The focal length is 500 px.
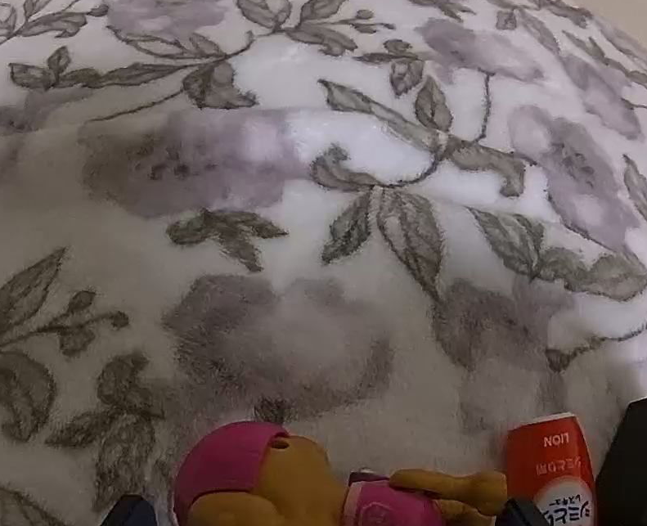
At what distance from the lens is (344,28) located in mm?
223

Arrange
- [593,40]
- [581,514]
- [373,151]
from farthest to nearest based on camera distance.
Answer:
[593,40] > [373,151] > [581,514]

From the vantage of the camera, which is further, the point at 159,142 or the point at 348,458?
the point at 159,142

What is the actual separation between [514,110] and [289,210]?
124mm

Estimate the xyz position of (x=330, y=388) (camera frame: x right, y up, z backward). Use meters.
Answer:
(0.002, -0.036, -0.142)

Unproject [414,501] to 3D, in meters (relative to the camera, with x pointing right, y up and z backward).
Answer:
(0.020, -0.050, -0.097)

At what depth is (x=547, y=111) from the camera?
22.3cm

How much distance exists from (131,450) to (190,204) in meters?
0.081

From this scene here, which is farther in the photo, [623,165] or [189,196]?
[623,165]

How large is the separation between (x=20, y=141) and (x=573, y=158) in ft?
0.748

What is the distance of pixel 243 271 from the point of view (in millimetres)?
155

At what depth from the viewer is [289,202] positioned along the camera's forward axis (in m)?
0.169

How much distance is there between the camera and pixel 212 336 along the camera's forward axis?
14.3 centimetres

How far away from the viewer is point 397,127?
0.192 m

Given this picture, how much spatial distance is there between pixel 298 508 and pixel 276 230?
94 millimetres

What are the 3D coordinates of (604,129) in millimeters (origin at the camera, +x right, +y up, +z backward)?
(144, 77, -229)

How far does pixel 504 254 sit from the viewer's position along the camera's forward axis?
0.568 feet

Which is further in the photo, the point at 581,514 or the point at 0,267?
the point at 0,267

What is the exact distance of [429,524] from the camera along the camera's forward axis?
3.74 inches

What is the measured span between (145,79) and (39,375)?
124mm

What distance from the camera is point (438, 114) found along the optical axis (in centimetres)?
20.4

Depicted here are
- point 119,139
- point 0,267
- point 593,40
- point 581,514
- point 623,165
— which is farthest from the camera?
point 593,40

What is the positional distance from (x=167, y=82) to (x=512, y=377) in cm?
17.1
